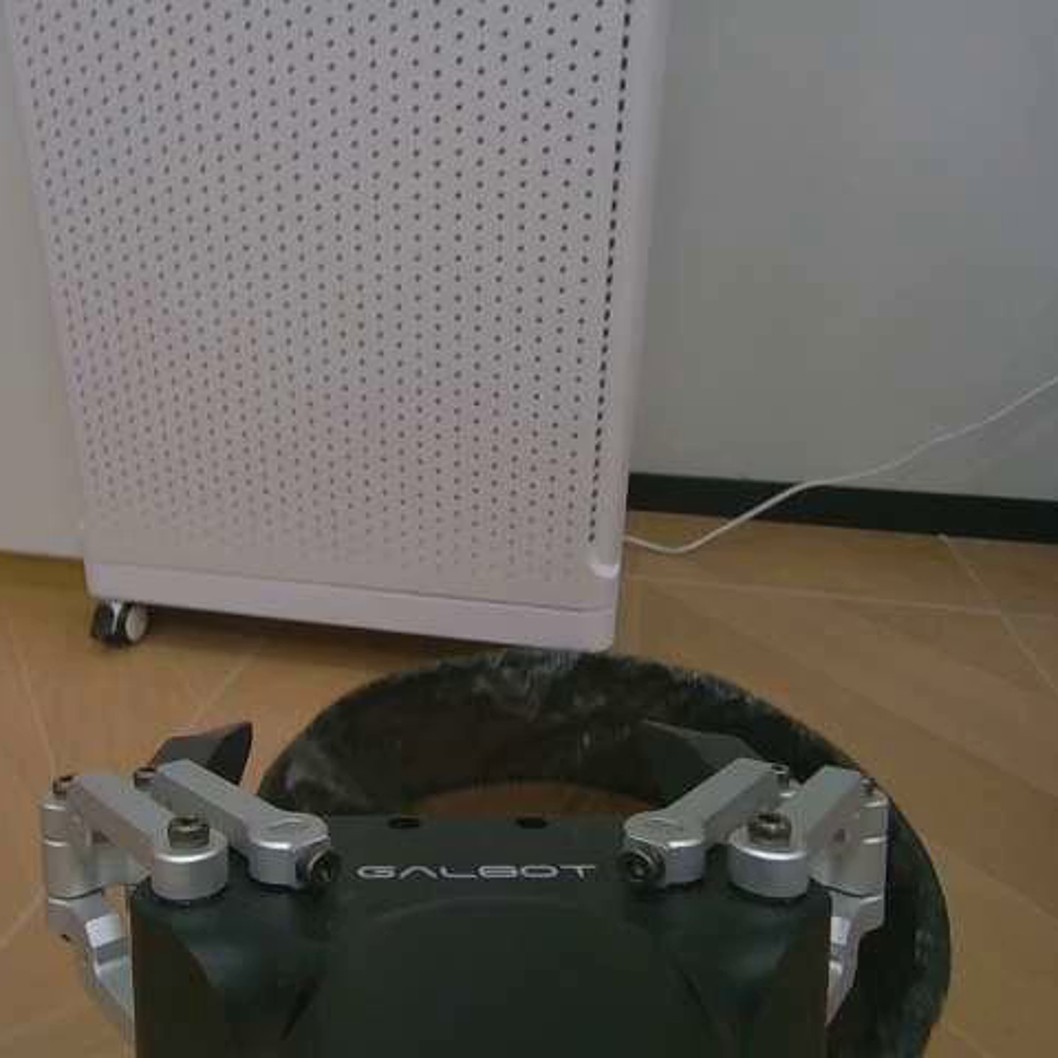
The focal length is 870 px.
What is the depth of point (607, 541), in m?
0.778
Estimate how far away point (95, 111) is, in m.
0.738
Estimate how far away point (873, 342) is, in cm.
112.5
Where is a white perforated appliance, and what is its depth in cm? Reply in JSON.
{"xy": [344, 230], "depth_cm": 72.2}
